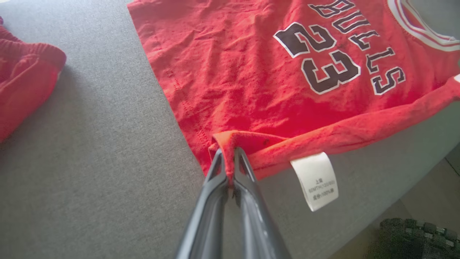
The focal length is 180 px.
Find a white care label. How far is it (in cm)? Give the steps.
Position in the image: (313, 169)
Edge pixels: (308, 156), (327, 203)
Span in pixels = √((327 − 308)² + (203 − 156)²) = 51 px
Physical span ≈ 3.0 cm
Distance = focal length × physical span ÷ span in pixels = 180 × 3.0 ÷ 51 = 10.6 cm
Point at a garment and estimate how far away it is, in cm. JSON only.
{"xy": [297, 78], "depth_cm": 18.3}
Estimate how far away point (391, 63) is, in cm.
21.6
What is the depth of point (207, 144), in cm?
15.5
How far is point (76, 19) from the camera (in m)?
0.21
